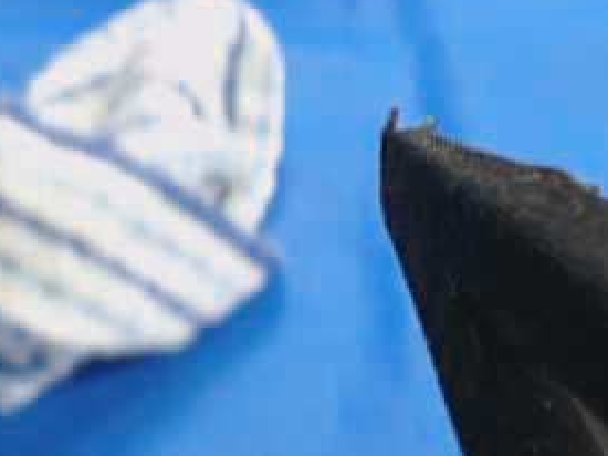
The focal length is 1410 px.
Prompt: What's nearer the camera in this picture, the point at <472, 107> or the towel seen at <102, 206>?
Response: The towel seen at <102, 206>

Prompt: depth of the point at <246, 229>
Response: About 43.6 cm

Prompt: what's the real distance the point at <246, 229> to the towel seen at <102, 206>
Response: About 5.5 cm

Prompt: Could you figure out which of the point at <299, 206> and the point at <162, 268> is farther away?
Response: The point at <299, 206>

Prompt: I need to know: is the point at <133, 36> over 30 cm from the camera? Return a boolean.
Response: True

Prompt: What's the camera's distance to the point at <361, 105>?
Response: About 51.0 cm

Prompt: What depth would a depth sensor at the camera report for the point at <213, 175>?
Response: About 45.5 cm

